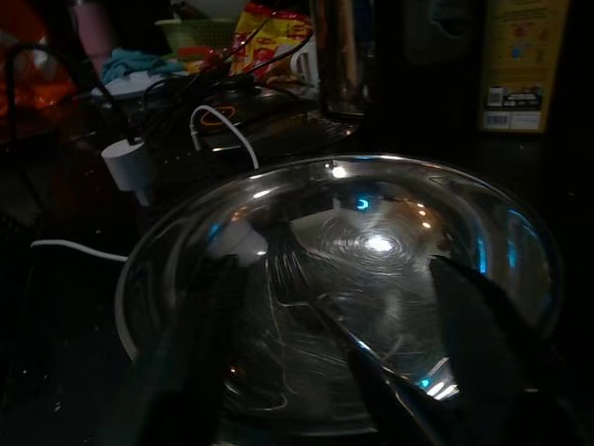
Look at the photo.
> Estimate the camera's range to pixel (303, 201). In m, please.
About 0.222 m.
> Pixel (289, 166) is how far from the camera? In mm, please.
About 232 mm.
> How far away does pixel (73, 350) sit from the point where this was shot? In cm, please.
About 24.2 cm.
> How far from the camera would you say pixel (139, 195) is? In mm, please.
About 325 mm.
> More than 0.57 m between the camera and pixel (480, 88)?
No.
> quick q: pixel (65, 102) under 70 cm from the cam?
No.
